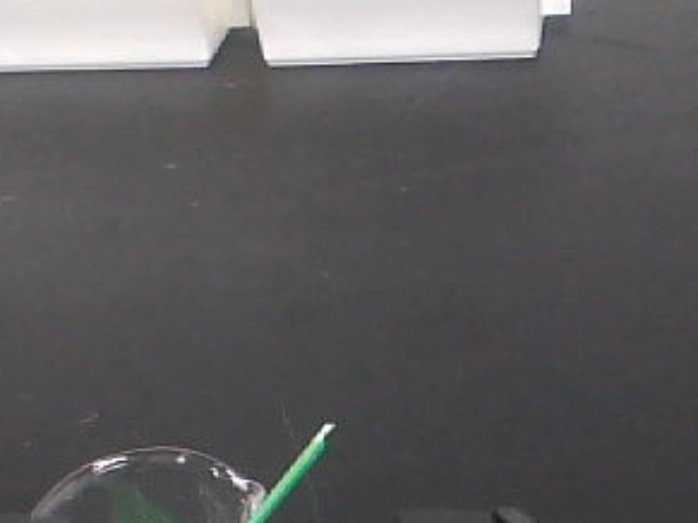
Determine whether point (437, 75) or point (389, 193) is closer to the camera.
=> Point (389, 193), it seems.
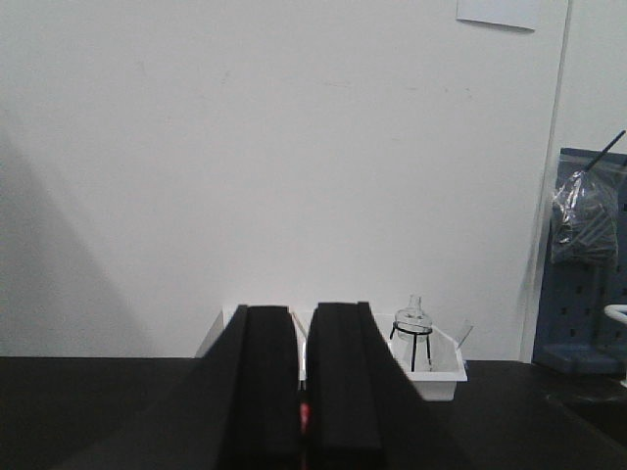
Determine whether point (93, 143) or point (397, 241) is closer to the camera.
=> Point (93, 143), it seems.
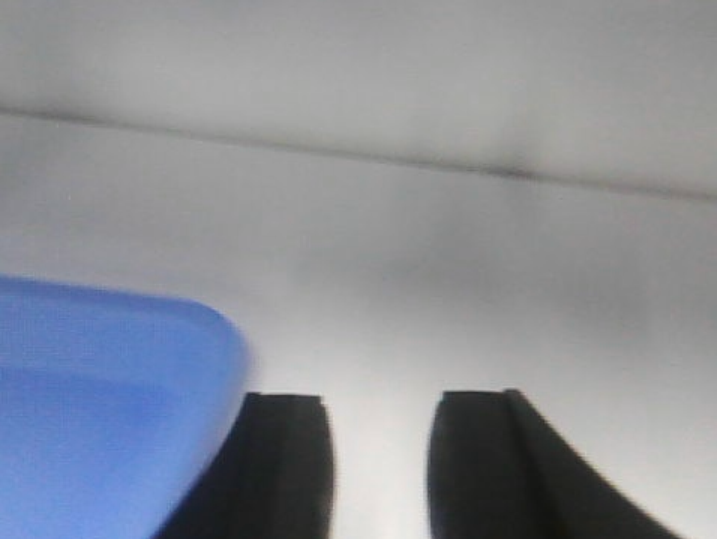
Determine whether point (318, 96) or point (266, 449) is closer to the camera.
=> Point (266, 449), it seems.
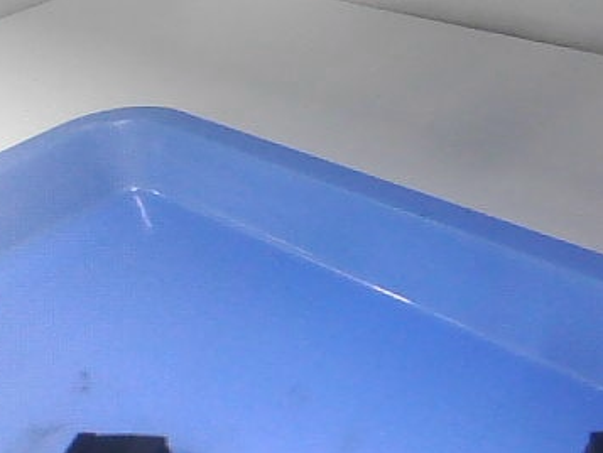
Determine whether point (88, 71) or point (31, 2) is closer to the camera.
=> Point (88, 71), it seems.
